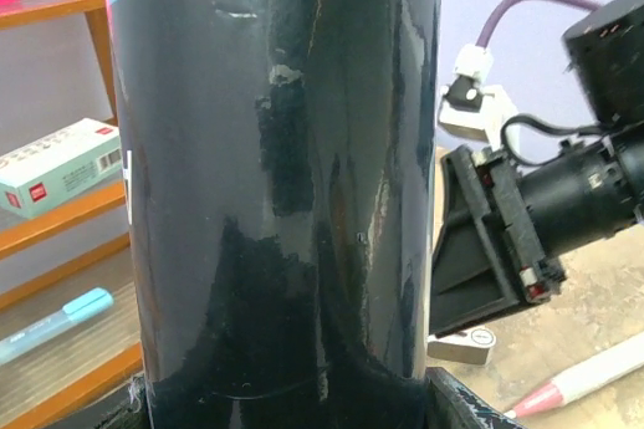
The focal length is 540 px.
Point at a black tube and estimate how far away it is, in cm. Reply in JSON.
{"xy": [276, 75], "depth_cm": 8.0}
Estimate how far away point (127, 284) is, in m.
0.592
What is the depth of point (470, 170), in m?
0.314
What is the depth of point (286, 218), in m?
0.086
